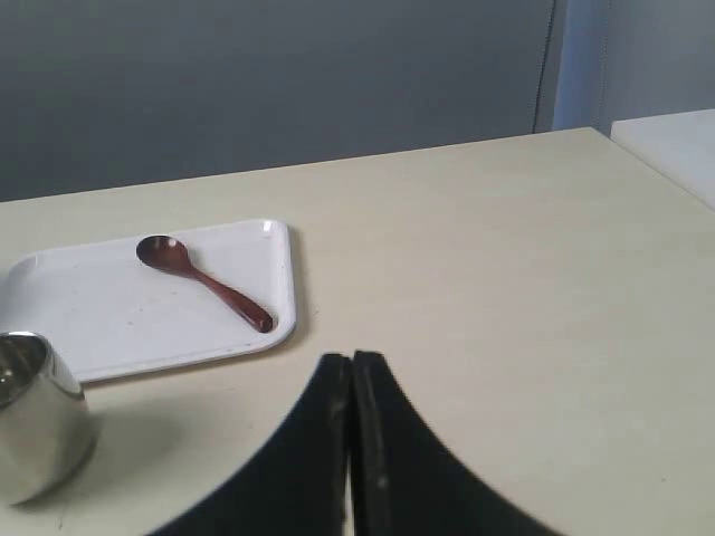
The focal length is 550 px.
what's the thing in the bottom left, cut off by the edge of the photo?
It's a shiny metal cup.
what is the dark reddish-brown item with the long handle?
a spoon
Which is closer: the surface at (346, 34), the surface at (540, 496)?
surface at (540, 496)
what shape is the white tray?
rectangular with rounded corners
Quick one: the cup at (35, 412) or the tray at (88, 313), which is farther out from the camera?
tray
